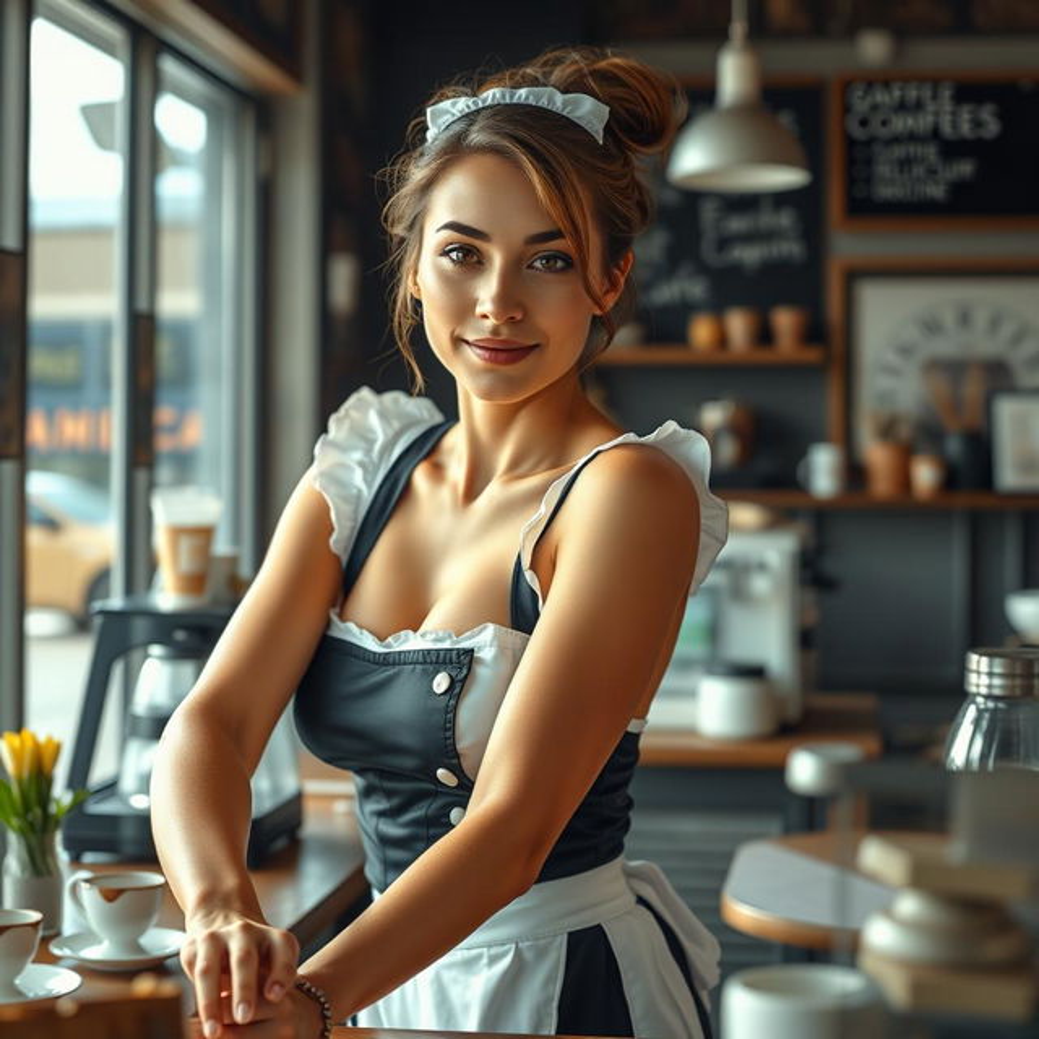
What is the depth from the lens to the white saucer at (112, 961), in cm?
162.5
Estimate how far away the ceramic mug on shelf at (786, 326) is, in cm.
542.2
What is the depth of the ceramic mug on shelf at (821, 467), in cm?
533.2
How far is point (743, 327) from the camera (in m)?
5.430
